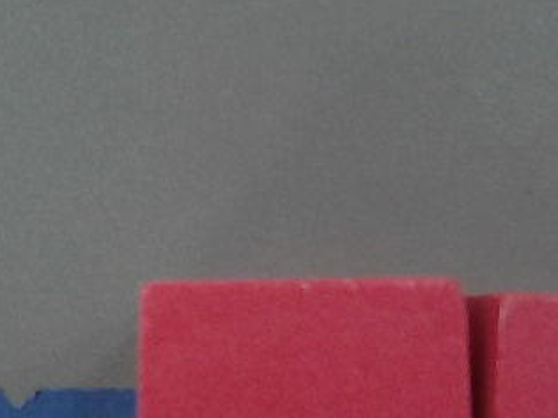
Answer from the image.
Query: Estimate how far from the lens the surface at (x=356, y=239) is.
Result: 17.4 centimetres
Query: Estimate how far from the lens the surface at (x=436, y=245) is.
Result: 17.4 centimetres
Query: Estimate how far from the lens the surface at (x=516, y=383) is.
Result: 12.2 centimetres
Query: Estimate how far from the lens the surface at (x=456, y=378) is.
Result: 12.2 centimetres
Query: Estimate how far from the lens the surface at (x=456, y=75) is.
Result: 18.0 centimetres
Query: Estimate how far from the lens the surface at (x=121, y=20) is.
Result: 17.9 centimetres
